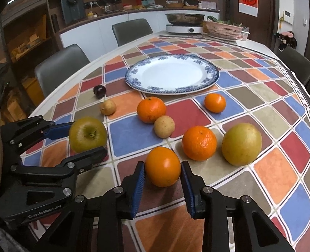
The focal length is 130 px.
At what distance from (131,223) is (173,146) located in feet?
0.35

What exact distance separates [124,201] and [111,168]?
3.76 inches

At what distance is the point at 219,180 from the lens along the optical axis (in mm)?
127

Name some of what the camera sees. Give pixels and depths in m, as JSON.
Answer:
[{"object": "apple", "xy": [88, 131], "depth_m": 0.133}, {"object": "bare blue-and-white plate", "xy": [171, 72], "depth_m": 0.297}, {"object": "pink basket", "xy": [224, 30], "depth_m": 0.515}, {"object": "pan", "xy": [185, 24], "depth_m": 0.629}, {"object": "dark plum", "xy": [99, 92], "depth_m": 0.255}]

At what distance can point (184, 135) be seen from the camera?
0.481 feet

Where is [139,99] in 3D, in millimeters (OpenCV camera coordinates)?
(-30, -49, 243)

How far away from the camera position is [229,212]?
57 millimetres

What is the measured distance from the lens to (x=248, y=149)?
0.11m

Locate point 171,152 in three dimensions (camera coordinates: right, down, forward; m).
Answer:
(0.015, 0.023, 0.113)

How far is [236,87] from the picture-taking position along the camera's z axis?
0.24 meters

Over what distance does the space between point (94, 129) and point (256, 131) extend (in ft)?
0.58

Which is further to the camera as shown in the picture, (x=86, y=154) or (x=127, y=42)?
(x=127, y=42)

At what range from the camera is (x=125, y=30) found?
0.77 metres

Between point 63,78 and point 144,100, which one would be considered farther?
point 63,78

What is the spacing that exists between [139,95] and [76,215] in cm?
22.7

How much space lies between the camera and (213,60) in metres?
0.35

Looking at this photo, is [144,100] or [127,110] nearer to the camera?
[144,100]

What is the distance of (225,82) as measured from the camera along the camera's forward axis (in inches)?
10.19
